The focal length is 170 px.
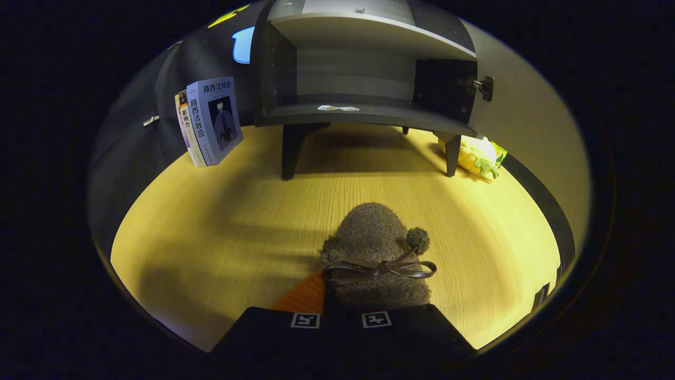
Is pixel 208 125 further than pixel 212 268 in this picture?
Yes

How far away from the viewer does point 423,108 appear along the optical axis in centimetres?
31.1

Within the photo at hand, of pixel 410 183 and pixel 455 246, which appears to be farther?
pixel 410 183

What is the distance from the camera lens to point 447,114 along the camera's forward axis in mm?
272

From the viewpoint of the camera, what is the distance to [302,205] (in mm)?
243

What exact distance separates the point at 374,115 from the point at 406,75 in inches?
14.30

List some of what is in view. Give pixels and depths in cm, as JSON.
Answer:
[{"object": "fuzzy brown shoe", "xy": [377, 248], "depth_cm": 13.0}, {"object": "open shoe cabinet", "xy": [364, 68], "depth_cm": 35.3}]

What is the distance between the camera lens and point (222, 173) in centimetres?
30.2

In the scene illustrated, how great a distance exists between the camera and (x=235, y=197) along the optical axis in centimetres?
25.0

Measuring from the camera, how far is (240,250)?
0.179 metres

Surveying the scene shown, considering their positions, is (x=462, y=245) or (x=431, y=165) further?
(x=431, y=165)

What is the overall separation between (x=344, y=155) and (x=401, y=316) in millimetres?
332

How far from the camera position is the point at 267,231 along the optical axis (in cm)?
20.5

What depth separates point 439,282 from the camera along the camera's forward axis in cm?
15.5

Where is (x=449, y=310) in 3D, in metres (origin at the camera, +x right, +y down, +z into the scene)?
(0.122, 0.148, 0.124)

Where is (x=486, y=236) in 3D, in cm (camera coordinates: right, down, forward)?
(23.3, 7.3, 19.9)

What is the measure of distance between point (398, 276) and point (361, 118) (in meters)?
0.201

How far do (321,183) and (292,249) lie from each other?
13.5 cm
